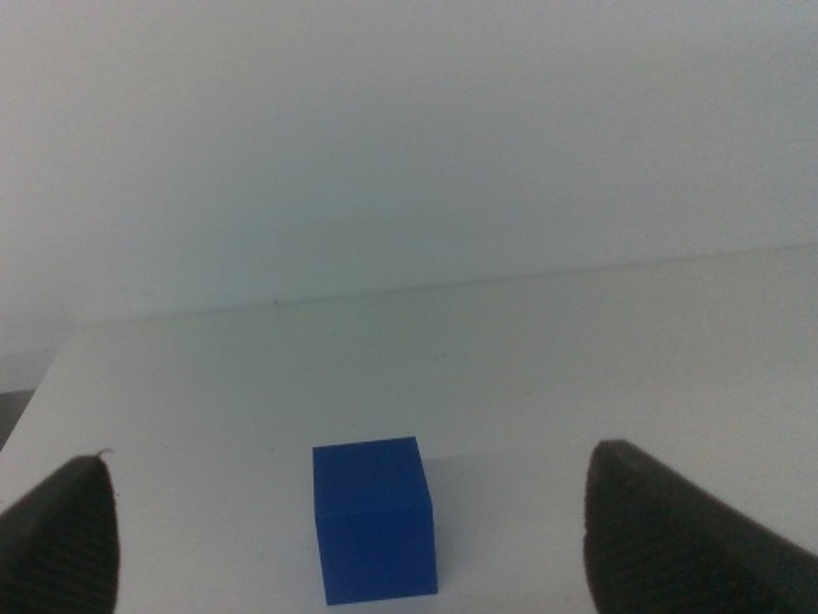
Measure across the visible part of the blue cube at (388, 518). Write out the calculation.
Real span ≈ 4.7 cm
Endpoints: (318, 526), (431, 514)
Span in pixels = sqrt((431 - 318)^2 + (526 - 514)^2) = 114 px
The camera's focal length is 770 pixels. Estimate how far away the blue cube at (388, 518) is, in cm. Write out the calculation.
Depth = focal length * real span / span in pixels = 770 * 4.7 / 114 = 31.7 cm
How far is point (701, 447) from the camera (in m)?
0.42
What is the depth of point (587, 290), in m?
0.61
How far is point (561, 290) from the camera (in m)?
0.61
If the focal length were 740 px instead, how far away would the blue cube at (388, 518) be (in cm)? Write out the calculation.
Depth = focal length * real span / span in pixels = 740 * 4.7 / 114 = 30.5 cm
